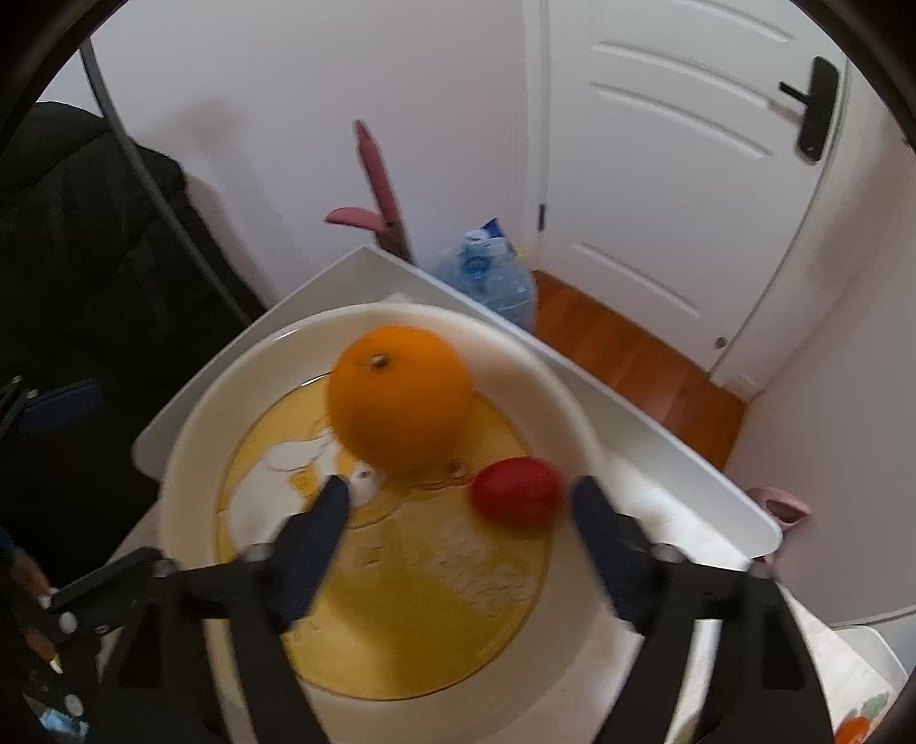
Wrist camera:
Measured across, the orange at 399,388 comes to fifty-four millimetres.
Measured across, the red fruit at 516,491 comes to thirty-three millimetres.
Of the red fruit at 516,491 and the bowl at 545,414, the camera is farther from the bowl.
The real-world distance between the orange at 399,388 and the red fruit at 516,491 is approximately fifty-four millimetres.
